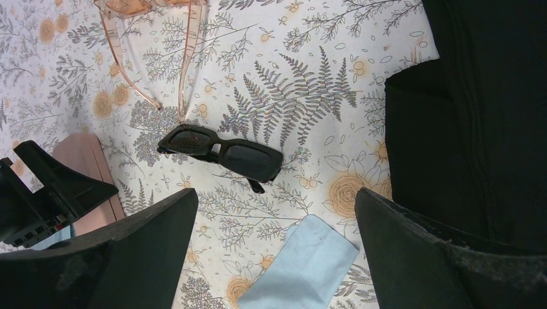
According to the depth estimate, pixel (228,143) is three hundred millimetres from the camera.
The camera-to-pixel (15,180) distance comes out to two hundred eighty-six millimetres.
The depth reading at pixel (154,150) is three hundred sixty-four millimetres.
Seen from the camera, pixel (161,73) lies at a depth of three hundred fifty-six millimetres.
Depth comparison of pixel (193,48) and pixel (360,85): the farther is pixel (193,48).
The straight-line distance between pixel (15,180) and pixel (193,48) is two hundred thirty-six millimetres.
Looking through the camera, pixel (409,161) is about two hundred forty-two millimetres away.
